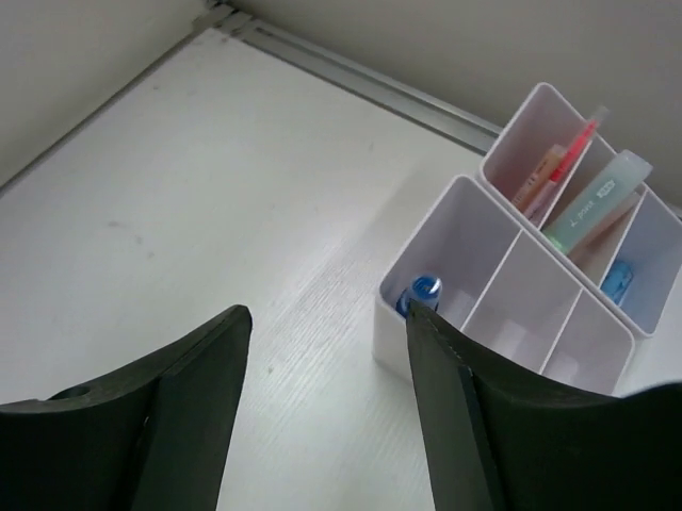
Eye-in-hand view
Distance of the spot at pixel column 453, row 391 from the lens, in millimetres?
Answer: Around 90 mm
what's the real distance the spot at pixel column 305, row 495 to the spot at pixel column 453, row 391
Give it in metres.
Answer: Around 0.25 m
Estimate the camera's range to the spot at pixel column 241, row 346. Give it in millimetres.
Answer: Around 138 mm
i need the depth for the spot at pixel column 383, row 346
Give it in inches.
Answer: Around 12 in
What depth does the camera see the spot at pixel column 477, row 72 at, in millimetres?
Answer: Around 434 mm
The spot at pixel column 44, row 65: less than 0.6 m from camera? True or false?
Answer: True
